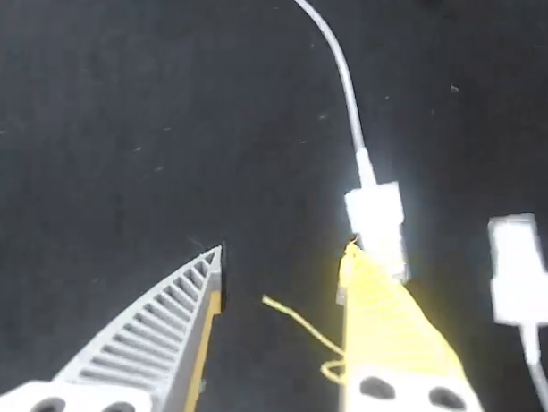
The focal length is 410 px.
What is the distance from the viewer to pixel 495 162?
18.2cm

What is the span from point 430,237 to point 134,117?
145 mm

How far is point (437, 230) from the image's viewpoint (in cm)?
18.0

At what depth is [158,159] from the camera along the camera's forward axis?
0.615 ft

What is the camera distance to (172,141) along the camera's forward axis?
18.8 centimetres

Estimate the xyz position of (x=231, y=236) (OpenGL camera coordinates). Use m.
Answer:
(-0.019, -0.013, -0.182)

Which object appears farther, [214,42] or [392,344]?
[214,42]

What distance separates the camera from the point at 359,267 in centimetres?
12.2

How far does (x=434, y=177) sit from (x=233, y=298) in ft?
0.34

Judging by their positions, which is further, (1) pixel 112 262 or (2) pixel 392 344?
(1) pixel 112 262

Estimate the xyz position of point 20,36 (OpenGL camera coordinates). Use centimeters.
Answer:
(-12.6, 8.4, -19.9)

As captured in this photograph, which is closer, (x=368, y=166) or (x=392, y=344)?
(x=392, y=344)

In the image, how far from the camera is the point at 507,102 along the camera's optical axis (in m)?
0.18

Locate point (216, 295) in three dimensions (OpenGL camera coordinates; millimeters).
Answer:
(-16, -26, -117)

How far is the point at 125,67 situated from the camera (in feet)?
0.64

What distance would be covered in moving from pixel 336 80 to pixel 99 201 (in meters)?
0.12

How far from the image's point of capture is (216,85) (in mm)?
190

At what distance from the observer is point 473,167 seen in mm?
182

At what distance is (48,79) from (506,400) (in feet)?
0.82

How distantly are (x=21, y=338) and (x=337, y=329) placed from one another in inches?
5.56

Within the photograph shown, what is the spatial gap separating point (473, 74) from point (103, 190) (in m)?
0.18
